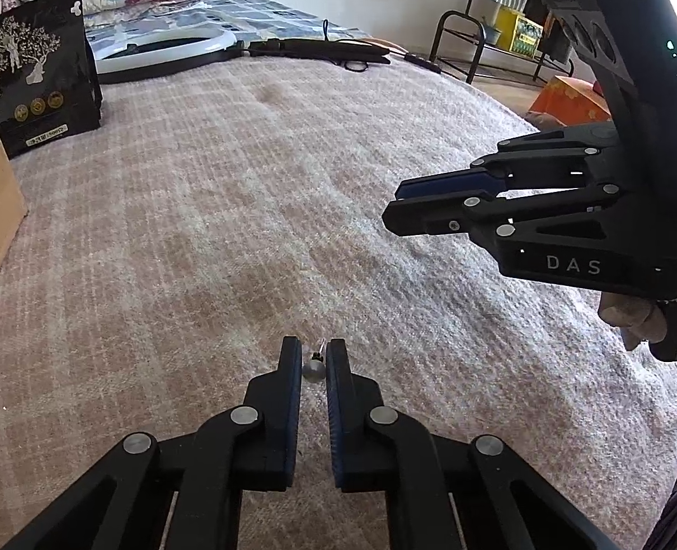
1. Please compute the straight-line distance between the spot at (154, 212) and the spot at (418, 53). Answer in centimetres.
approximately 227.7 centimetres
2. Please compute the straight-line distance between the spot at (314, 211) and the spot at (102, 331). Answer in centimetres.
approximately 14.3 centimetres
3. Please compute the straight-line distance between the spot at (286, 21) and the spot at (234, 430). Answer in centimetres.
approximately 94.6 centimetres
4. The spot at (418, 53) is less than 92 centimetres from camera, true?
no
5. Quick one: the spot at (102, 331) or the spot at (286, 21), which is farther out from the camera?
the spot at (286, 21)
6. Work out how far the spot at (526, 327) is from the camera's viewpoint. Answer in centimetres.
approximately 18.6 centimetres
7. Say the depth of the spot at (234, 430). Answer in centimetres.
approximately 6.9 centimetres
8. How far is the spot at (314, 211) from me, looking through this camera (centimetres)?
approximately 21.4 centimetres
